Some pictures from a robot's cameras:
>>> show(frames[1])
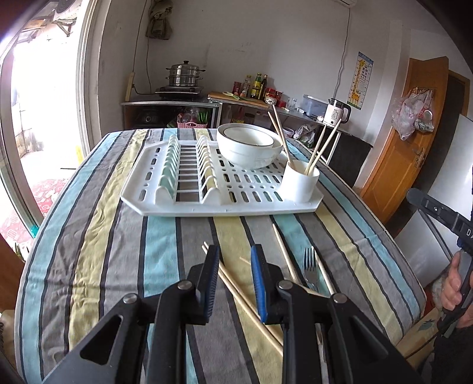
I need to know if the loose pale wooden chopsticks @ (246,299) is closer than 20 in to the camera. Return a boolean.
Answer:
True
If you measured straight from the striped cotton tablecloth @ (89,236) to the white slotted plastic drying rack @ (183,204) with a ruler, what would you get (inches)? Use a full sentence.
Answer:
Between the striped cotton tablecloth @ (89,236) and the white slotted plastic drying rack @ (183,204), the distance is 6.5 in.
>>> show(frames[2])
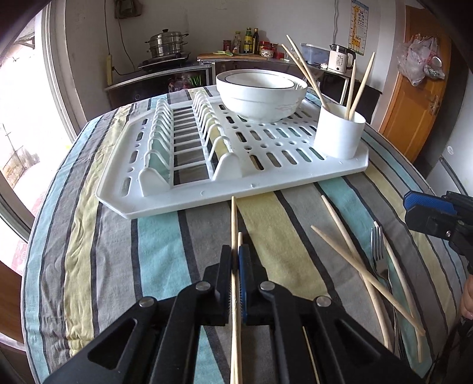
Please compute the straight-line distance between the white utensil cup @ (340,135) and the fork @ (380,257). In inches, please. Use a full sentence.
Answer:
The segment joining the white utensil cup @ (340,135) and the fork @ (380,257) has a length of 6.1 in.
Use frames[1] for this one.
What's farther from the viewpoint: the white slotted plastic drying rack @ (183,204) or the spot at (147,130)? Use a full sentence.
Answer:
Comparing the white slotted plastic drying rack @ (183,204) with the spot at (147,130), the object at greater depth is the spot at (147,130).
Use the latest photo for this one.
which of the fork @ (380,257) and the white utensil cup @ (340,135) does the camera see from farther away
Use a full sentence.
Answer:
Of the pair the fork @ (380,257) and the white utensil cup @ (340,135), the one farther out is the white utensil cup.
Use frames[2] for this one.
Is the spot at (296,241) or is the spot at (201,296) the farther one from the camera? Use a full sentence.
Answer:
Comparing how far the spot at (296,241) and the spot at (201,296) are from the camera, the farther is the spot at (296,241).
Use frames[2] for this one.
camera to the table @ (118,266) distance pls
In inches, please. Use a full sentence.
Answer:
The camera is separated from the table @ (118,266) by 5.4 in.
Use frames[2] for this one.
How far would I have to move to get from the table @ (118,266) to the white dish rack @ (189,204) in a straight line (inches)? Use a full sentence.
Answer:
A straight line from the table @ (118,266) to the white dish rack @ (189,204) would be 3.6 in long.
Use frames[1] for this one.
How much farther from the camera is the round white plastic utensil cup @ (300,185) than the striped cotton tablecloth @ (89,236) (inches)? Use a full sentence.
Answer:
Subtracting the depth of the striped cotton tablecloth @ (89,236) from that of the round white plastic utensil cup @ (300,185) gives 4.4 in.
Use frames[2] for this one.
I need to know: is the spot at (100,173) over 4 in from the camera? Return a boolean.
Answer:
True
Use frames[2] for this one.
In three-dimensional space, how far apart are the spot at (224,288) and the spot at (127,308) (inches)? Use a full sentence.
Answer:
The distance from the spot at (224,288) to the spot at (127,308) is 4.0 in.
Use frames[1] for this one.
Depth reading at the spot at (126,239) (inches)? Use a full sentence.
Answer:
The distance from the camera to the spot at (126,239) is 8.7 in.
